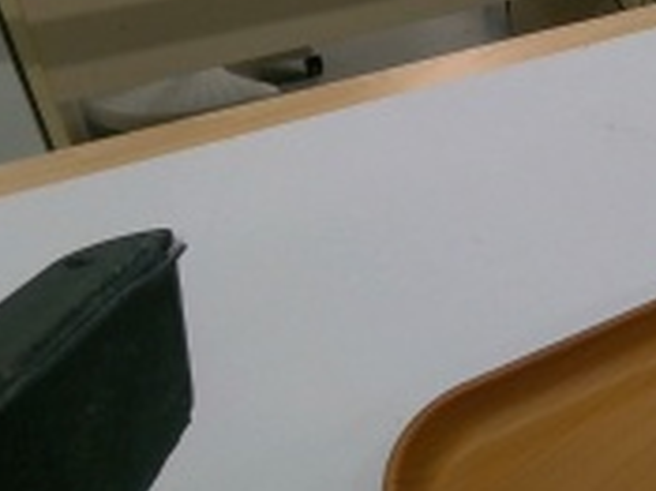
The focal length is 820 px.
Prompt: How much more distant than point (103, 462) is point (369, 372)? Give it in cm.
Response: Close to 15.4 cm.

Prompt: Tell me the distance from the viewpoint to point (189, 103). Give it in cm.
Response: 185.2 cm.

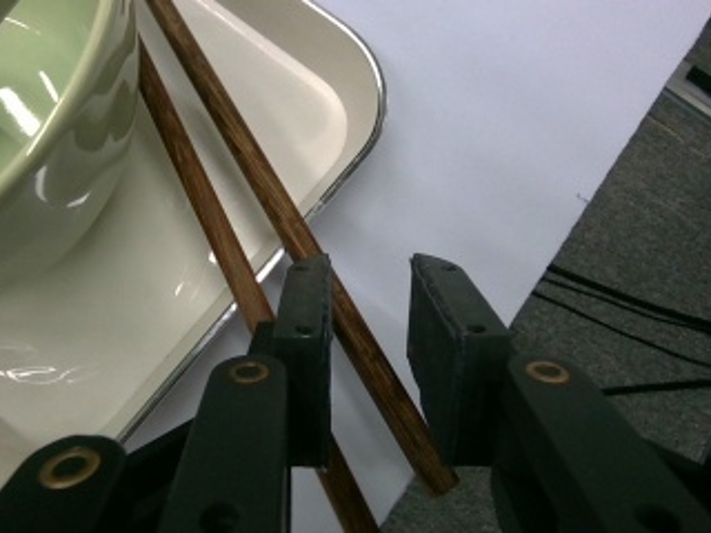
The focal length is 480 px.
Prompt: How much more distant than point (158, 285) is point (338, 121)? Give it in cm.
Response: Close to 2.1 cm.

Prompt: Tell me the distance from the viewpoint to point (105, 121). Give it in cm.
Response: 8.4 cm.

